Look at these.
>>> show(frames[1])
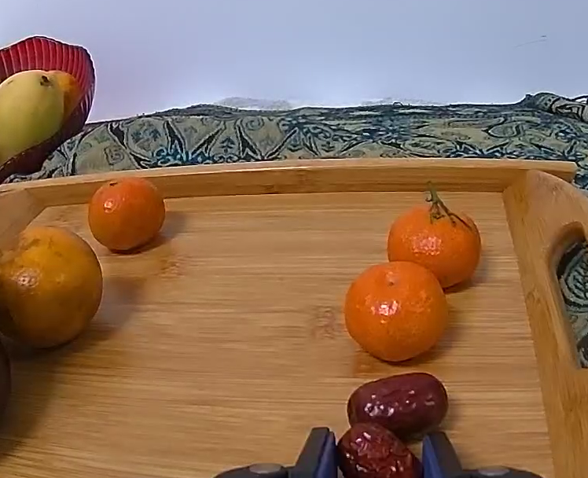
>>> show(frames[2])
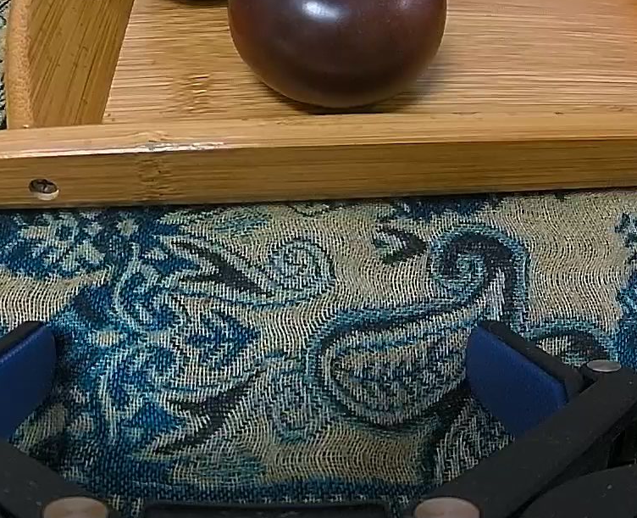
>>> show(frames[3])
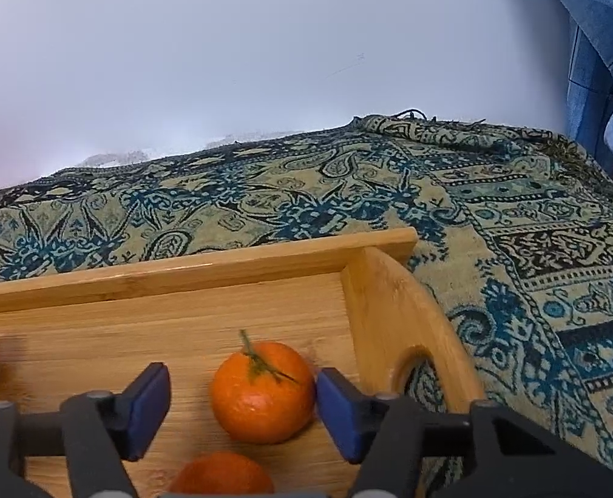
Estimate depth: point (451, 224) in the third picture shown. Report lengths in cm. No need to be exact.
29

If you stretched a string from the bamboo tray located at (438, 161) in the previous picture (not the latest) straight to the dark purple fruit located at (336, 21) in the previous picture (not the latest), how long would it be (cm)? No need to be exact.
5

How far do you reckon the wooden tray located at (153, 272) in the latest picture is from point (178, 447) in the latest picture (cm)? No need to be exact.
10

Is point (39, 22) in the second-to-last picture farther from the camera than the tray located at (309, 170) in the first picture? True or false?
False.

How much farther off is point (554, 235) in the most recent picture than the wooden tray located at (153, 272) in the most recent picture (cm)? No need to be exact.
4

